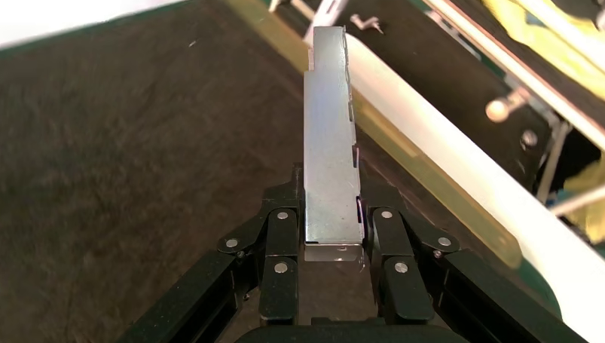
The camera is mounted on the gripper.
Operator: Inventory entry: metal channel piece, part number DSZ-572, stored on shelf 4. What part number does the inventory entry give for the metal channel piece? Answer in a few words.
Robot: DSZ-572
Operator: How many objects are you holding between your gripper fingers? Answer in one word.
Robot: One
Operator: Judging by depth only, is the spot at (x=417, y=34) nearer to the viewer than the spot at (x=399, y=264)? Return a boolean.
Robot: False
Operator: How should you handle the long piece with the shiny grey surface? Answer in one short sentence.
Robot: Hold it firmly but gently so it doesn't slip or bend.
Operator: Less than 700 mm from the camera: is that where the spot @ (x=125, y=138) is? Return a boolean.
Robot: True
Operator: How much farther from the camera is the spot at (x=358, y=280) than the spot at (x=142, y=160)?
Robot: 48 mm
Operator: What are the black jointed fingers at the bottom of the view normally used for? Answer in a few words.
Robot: Gripping and holding objects
